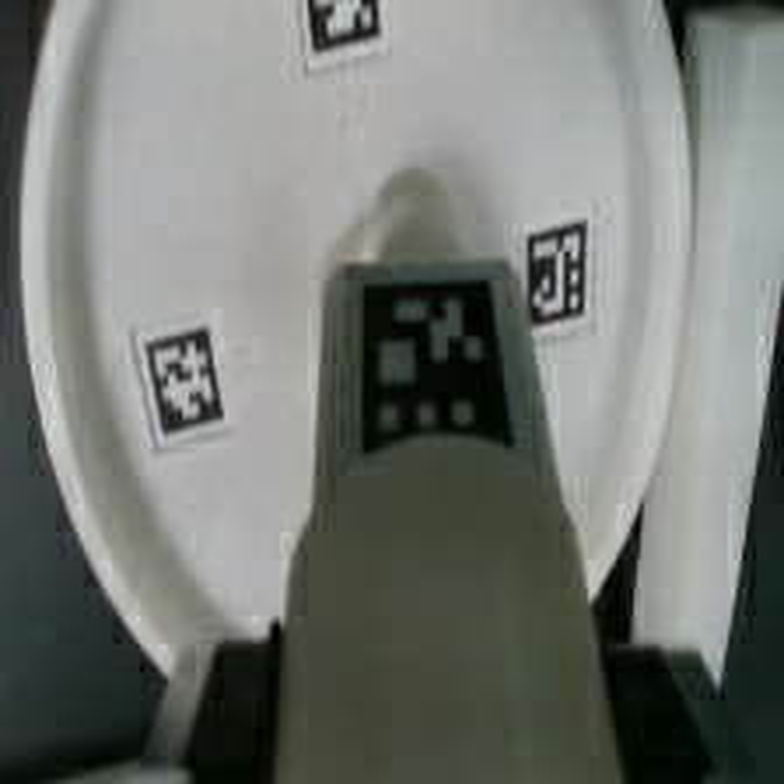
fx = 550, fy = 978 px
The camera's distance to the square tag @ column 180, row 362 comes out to 18 cm.
